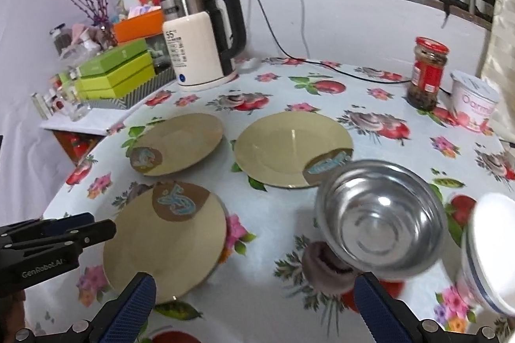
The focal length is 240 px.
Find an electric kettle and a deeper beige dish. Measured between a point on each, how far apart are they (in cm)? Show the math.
Electric kettle: pixel (202, 50), depth ≈ 42.1 cm
Deeper beige dish: pixel (274, 151), depth ≈ 30.6 cm
Offset across the image ≈ 28.5 cm
Depth offset = 42.1 - 30.6 = 11.5 cm
Distance = sqrt(offset across the image^2 + depth offset^2) = sqrt(28.5^2 + 11.5^2) = 30.7 cm
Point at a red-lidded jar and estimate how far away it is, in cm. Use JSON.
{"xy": [431, 53], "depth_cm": 25.8}
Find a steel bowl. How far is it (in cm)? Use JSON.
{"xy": [381, 218], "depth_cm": 22.6}
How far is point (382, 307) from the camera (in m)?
0.078
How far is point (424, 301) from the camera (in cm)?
16.6
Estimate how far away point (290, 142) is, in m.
0.312
